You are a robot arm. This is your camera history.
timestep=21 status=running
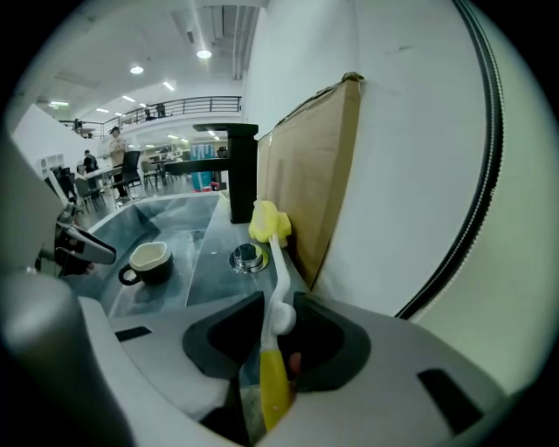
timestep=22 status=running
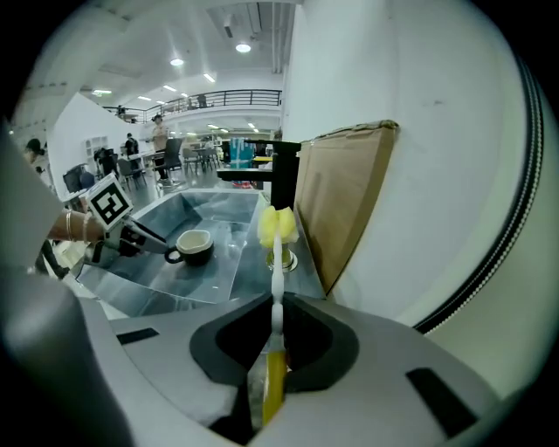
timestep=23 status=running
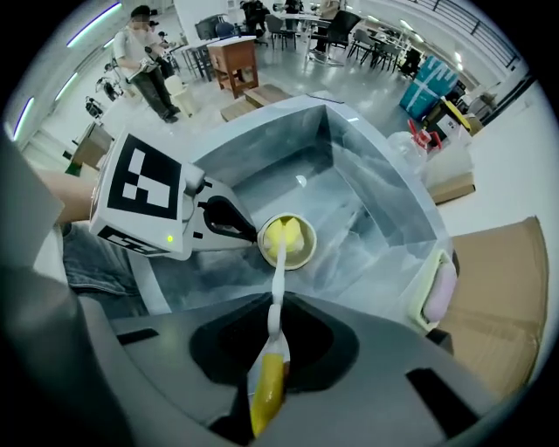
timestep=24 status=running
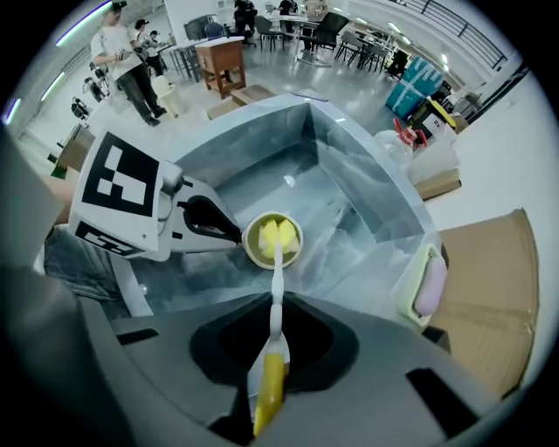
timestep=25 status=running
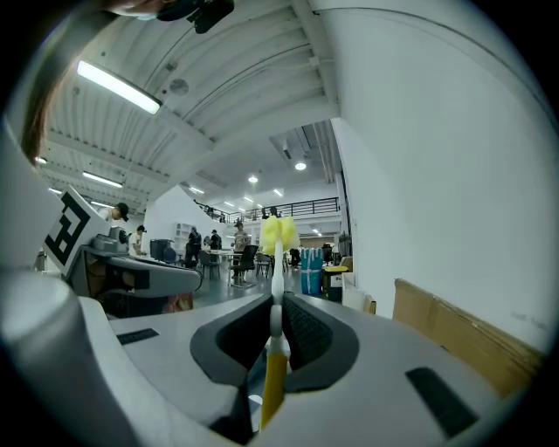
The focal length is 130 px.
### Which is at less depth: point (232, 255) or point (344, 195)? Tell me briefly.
The nearer one is point (232, 255).

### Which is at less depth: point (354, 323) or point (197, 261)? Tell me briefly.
Point (354, 323), it seems.

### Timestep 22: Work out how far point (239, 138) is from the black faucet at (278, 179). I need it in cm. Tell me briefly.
My estimate is 261.6 cm.

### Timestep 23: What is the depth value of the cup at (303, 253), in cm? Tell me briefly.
Roughly 20.8 cm.

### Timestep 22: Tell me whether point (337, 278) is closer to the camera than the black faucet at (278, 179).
yes

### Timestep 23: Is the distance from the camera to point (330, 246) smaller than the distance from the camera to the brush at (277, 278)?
no

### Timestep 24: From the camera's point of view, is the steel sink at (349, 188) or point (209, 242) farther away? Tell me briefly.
It's the steel sink at (349, 188).

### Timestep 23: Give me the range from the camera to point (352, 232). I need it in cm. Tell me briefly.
The camera is 28.0 cm from point (352, 232).

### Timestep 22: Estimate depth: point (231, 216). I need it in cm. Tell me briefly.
About 52.2 cm from the camera.

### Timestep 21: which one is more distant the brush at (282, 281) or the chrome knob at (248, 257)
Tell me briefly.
The chrome knob.

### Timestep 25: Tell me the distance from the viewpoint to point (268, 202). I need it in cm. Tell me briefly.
Close to 691.7 cm.

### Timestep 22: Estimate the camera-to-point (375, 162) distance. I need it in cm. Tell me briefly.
The camera is 10.3 cm from point (375, 162).

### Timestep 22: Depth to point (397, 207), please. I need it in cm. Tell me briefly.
Maybe 9.1 cm.

